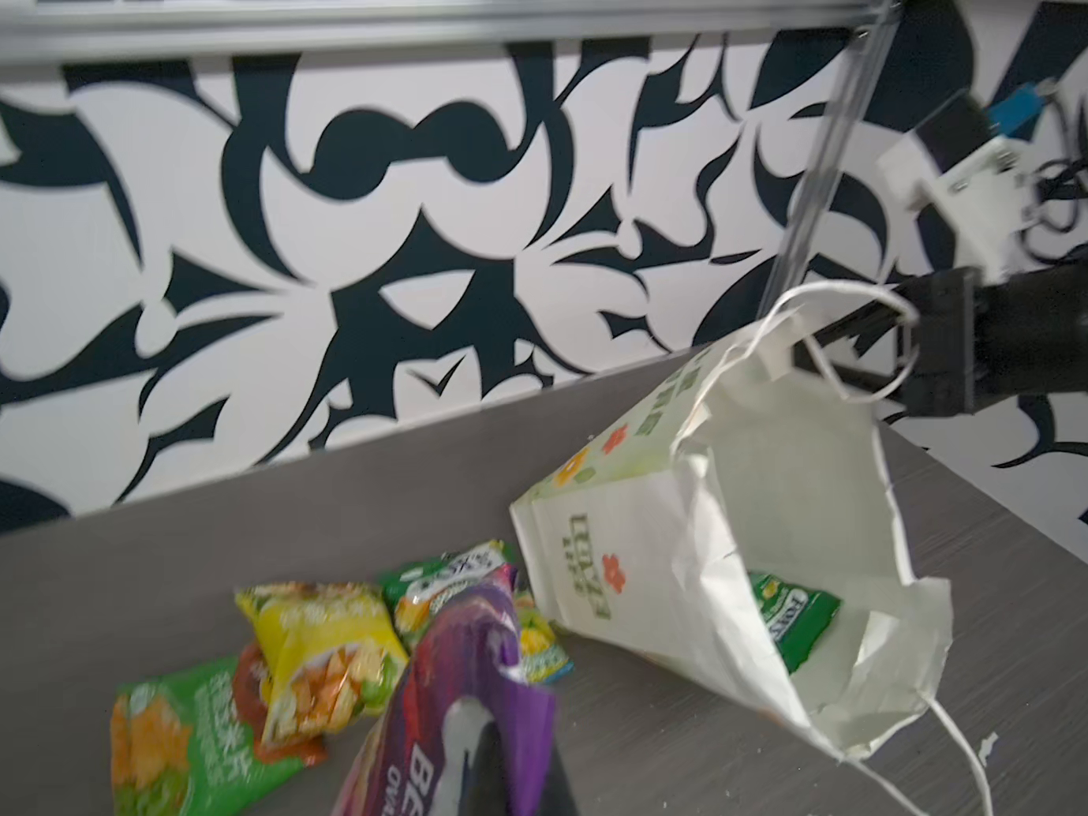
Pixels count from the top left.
> Considering the location of the green packet seen at (189,771), what displacement along the camera's left/right, up/down and forward/back would the yellow packet seen at (327,636) need to reach it? Measure in m.
left: 0.086, down: 0.079 and back: 0.036
> Does the width of the yellow packet seen at (327,636) exceed 0.21 metres? Yes or no?
no
